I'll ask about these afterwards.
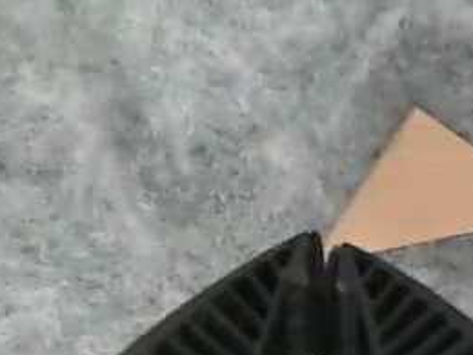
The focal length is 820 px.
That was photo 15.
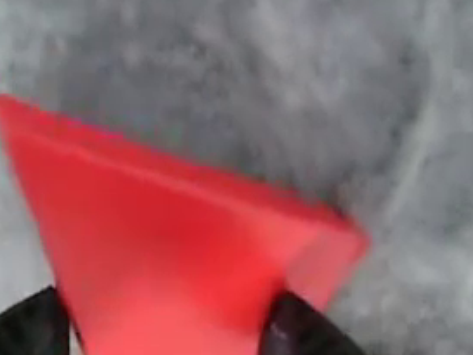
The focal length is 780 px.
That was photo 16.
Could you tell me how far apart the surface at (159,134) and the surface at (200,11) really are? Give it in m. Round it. 0.02
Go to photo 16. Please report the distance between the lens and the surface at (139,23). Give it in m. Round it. 0.11
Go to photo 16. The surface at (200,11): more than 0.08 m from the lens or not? yes
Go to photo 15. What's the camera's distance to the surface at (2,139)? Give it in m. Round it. 0.17
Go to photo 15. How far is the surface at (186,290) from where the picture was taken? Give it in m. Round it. 0.16
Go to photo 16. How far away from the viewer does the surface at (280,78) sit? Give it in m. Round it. 0.12
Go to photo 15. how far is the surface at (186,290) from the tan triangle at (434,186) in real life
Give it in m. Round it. 0.05
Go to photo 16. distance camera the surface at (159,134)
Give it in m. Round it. 0.12
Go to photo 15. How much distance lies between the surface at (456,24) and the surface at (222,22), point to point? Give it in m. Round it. 0.04
